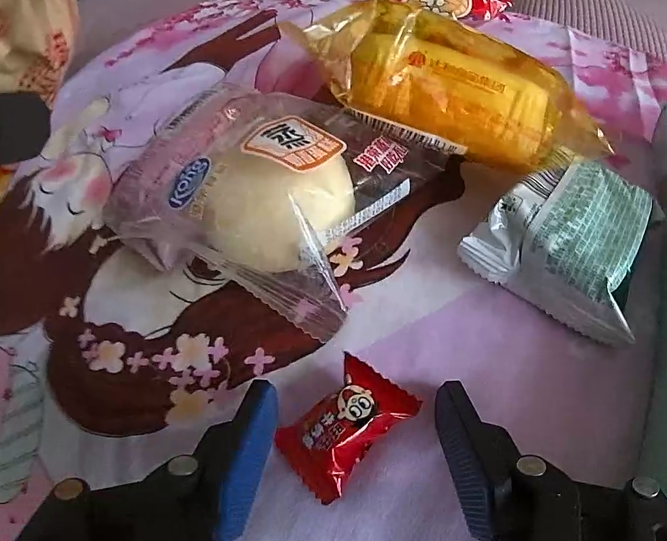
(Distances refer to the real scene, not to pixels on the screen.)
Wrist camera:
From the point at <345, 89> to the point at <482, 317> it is 89 mm.
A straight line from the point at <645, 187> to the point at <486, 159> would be 96 mm long.
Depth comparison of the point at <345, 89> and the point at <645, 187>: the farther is the point at <645, 187>.
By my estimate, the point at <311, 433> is 112 mm from the camera.
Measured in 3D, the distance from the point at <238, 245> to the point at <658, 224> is 162 mm.
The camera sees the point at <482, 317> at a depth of 131 mm.
